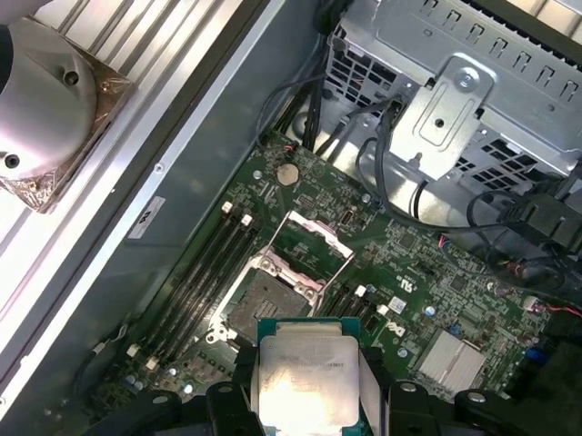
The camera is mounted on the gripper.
To reach the silver drive cage seen at (455, 91) from the image centre, should the gripper move away from or towards the image's left edge?
=> away from
Sliding a ruler held flat across the picture from its top edge downward, which of the silver drive cage seen at (455, 91) or the finned heatsink seen at (452, 361) does the ruler reach first?
=> the silver drive cage
